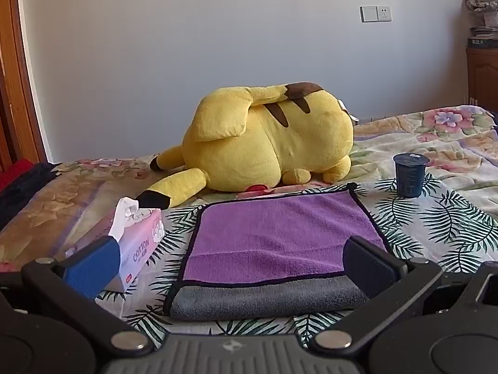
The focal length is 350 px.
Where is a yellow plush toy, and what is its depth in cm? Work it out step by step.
Pixel: (247, 137)
Edge pixels: (234, 87), (249, 186)
Span in the image = √((249 - 234)² + (186 - 87)²) = 100 px
Physical span ≈ 22.0 cm
Distance from the camera = focal length × physical span / span in the image = 350 × 22.0 / 100 = 77.0 cm
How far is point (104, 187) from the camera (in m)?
0.834
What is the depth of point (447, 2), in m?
1.562
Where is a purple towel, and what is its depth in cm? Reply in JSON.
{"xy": [260, 257], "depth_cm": 45.8}
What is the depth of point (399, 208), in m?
0.544
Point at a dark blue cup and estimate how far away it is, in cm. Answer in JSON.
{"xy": [410, 165], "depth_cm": 55.9}
